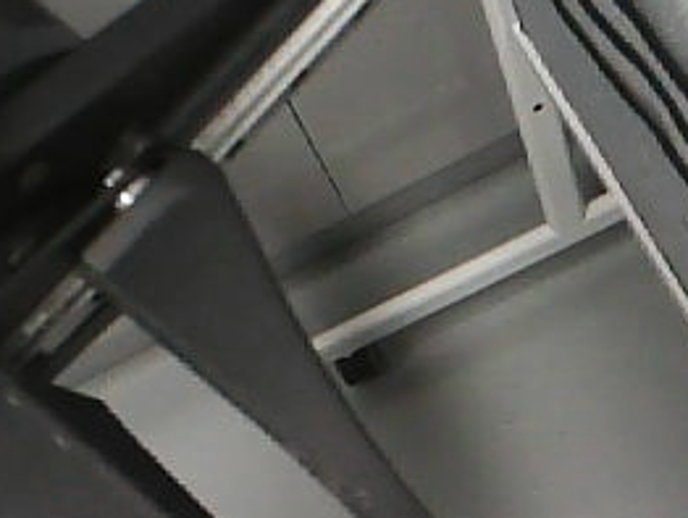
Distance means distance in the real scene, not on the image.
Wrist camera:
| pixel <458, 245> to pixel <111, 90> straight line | 1.24 m |
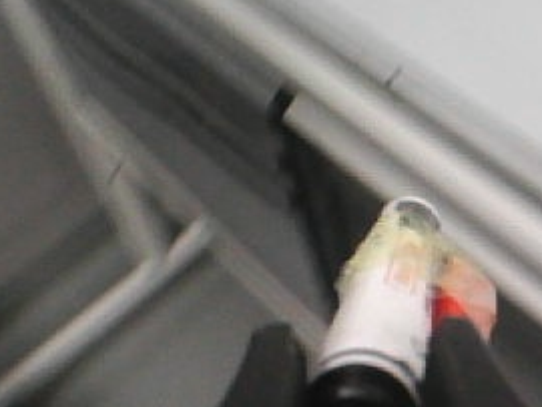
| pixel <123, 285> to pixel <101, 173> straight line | 0.25 m |
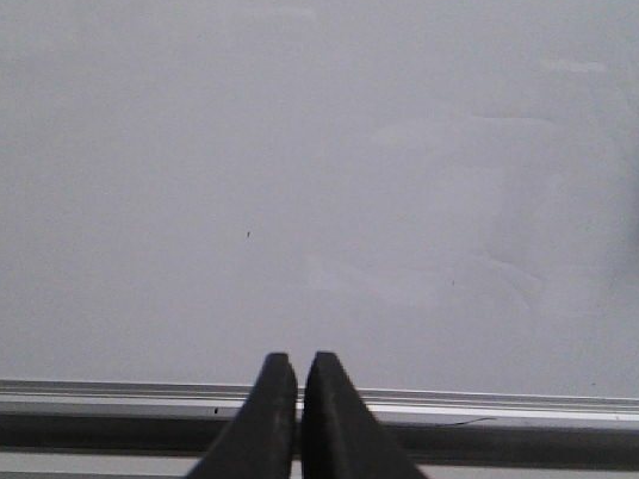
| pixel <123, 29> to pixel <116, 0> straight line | 0.01 m |
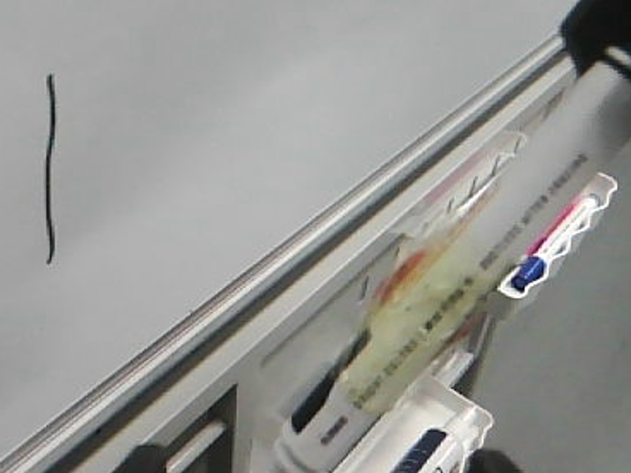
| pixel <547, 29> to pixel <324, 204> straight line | 0.27 m |
